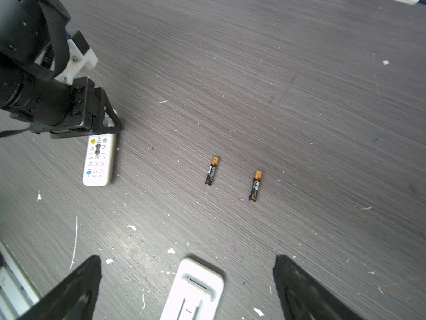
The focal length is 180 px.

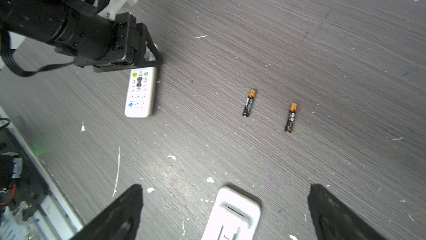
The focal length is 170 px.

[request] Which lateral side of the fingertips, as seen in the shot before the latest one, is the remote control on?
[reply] left
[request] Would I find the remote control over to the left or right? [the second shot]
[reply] left
